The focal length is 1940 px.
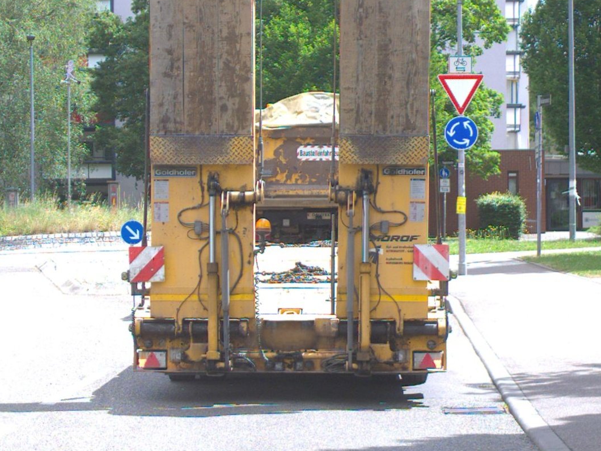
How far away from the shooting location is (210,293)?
49.9 ft

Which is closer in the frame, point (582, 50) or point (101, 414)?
point (101, 414)

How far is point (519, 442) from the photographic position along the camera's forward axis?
44.1 ft

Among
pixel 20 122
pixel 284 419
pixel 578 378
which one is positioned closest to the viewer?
pixel 284 419

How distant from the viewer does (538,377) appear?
17.9 meters

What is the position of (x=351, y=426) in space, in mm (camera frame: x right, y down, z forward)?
(378, 1470, 14296)

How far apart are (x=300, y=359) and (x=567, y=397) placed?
2.28 m

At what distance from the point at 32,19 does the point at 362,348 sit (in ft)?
208

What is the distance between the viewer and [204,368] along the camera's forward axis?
1546cm

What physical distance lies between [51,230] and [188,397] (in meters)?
37.8

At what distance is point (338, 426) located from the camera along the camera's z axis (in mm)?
14287

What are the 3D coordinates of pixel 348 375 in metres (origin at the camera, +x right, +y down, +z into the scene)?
(0.38, 1.18, 15.38)

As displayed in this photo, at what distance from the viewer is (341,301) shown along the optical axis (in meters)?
16.1

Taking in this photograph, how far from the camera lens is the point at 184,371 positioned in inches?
608

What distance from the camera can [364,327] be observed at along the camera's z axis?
15225mm

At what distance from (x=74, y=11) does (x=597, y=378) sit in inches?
2493

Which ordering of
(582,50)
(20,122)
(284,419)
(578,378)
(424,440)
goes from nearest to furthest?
1. (424,440)
2. (284,419)
3. (578,378)
4. (582,50)
5. (20,122)

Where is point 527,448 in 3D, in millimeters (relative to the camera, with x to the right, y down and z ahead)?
(1527, 1489, 13102)

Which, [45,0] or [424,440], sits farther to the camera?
[45,0]

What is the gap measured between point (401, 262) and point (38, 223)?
39526 millimetres

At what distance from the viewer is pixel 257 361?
15.3 m

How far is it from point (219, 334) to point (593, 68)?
39.0 meters

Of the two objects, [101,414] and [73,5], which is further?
[73,5]
